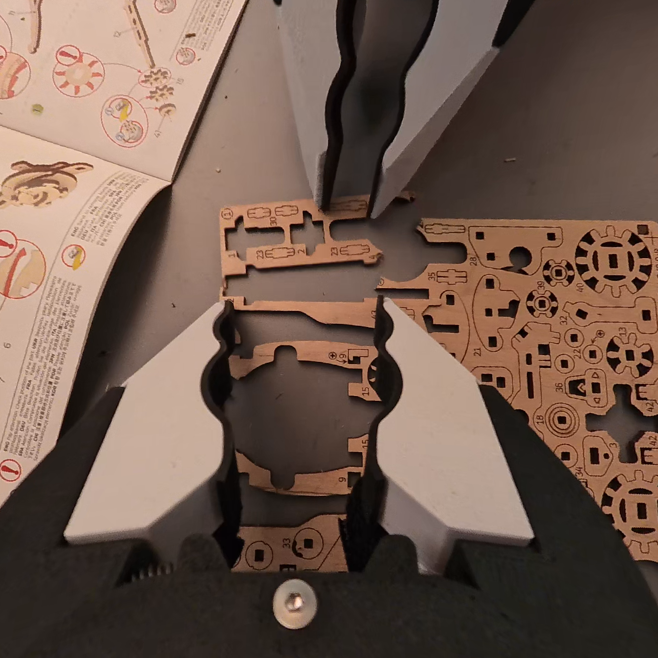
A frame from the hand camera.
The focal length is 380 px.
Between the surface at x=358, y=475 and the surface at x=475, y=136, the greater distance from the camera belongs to the surface at x=475, y=136.
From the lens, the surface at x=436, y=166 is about 17.1 cm away.
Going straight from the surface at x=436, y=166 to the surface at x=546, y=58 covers 7.3 cm.
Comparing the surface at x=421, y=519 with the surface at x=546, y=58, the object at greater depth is the surface at x=546, y=58.
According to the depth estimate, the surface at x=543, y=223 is 16.7 cm from the camera.
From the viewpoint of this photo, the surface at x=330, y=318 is 15.5 cm away.
